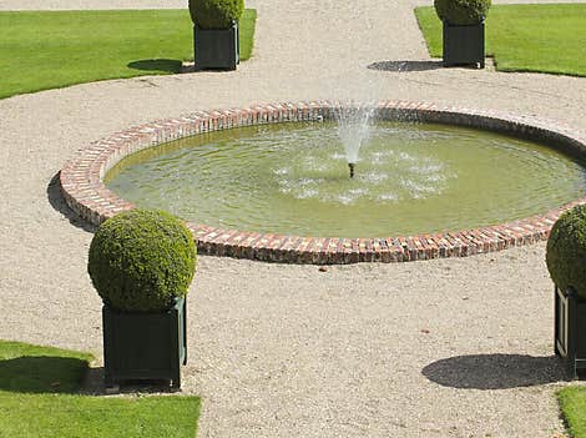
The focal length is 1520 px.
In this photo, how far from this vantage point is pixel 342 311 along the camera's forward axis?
14.7 metres

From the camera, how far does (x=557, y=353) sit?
44.3ft

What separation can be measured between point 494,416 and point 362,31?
16.9 metres

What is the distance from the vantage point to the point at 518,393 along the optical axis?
1279 centimetres

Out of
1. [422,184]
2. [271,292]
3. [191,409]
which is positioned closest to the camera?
[191,409]

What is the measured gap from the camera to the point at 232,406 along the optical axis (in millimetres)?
12654

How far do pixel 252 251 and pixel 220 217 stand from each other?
6.18 feet

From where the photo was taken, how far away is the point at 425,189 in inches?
737

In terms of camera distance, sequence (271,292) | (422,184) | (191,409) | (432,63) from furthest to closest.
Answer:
(432,63) → (422,184) → (271,292) → (191,409)

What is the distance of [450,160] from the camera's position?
20.0m

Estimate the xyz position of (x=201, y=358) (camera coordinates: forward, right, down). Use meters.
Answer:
(13.65, -0.82, 1.25)

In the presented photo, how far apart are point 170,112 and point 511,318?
9.19 meters

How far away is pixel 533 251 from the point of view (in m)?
16.1

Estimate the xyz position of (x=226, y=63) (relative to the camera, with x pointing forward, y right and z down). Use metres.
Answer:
(25.15, -1.10, -2.57)

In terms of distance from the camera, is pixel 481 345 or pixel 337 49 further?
pixel 337 49

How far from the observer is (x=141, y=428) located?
1218 cm

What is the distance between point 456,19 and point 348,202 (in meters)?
7.81

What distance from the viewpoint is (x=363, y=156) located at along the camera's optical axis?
66.2 feet

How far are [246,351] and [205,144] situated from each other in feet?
25.1

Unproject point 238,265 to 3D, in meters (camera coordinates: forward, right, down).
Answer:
(15.95, -0.57, 0.48)

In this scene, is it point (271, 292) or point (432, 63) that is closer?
point (271, 292)

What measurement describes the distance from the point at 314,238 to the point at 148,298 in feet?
12.4

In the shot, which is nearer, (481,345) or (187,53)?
(481,345)
